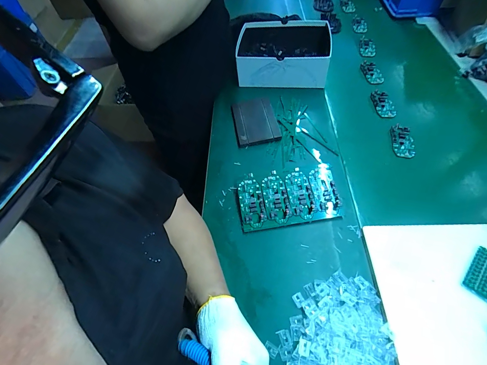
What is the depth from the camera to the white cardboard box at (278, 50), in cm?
69.1
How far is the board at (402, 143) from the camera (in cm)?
60.1
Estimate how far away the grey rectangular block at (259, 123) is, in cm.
62.1
